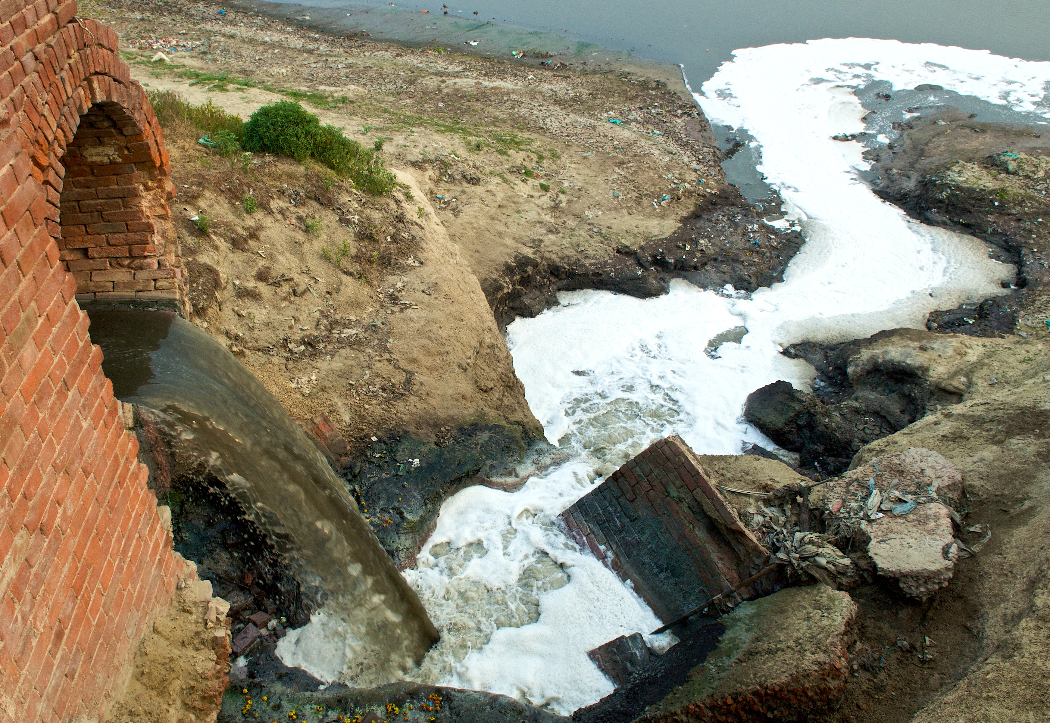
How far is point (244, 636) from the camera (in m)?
4.27
